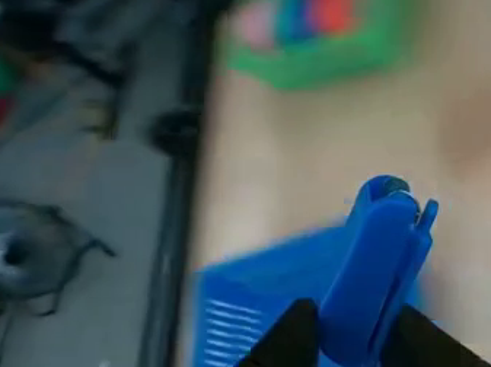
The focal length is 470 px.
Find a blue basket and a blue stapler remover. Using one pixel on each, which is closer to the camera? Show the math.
Blue basket: at (249, 286), depth ≈ 33.8 cm
Blue stapler remover: at (389, 239), depth ≈ 9.1 cm
Comparison: 9.1 < 33.8
Closer: blue stapler remover
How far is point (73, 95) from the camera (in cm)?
324.1
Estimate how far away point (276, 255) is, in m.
0.30
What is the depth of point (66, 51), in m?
2.57
